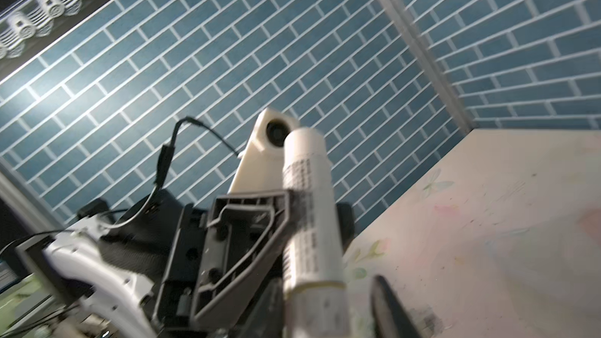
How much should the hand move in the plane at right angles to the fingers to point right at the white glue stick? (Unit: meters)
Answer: Needs 0.003 m to the left and 0.000 m up to point at the white glue stick.
